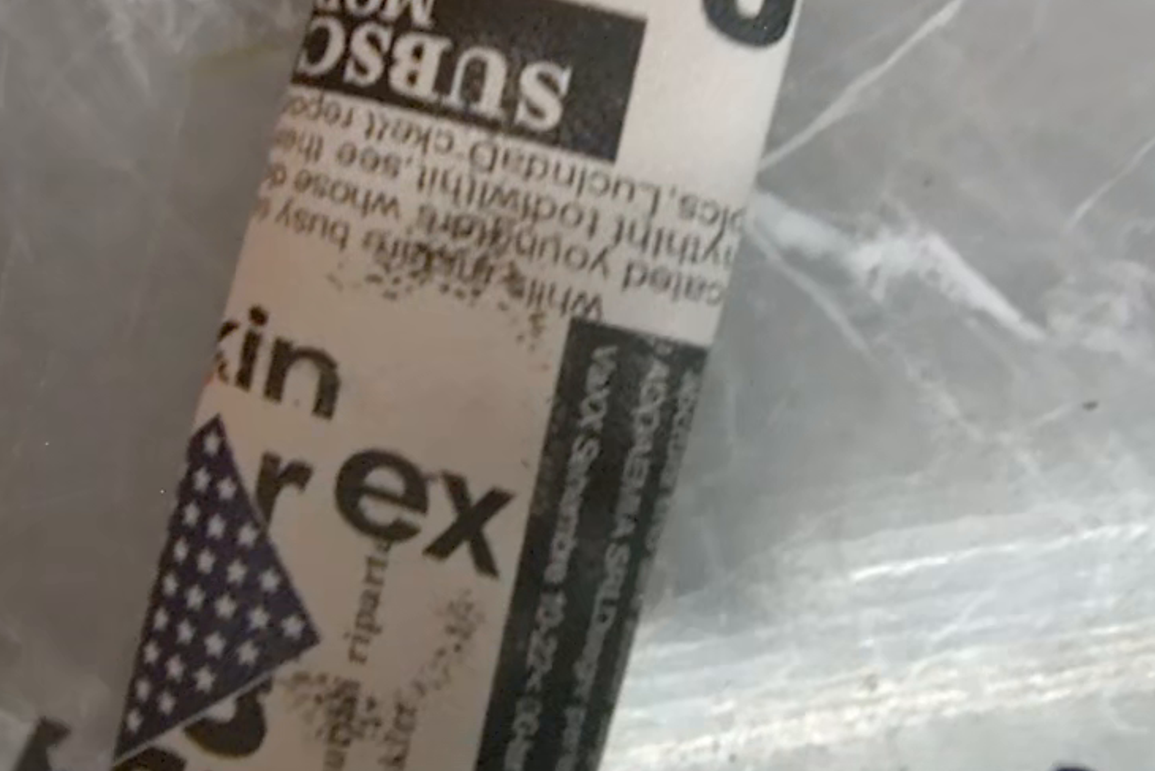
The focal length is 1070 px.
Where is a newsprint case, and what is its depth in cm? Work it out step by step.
Pixel: (481, 368)
Endpoints: (220, 324), (682, 451)
Size in pixels = sqrt((682 - 220)^2 + (451 - 324)^2) = 479 px
Actual size ≈ 5.6 cm
Distance = focal length * actual size / size in pixels = 1070 * 5.6 / 479 = 12.5 cm
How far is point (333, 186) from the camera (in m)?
0.124
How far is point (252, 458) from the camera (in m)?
0.122
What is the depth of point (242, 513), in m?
0.122
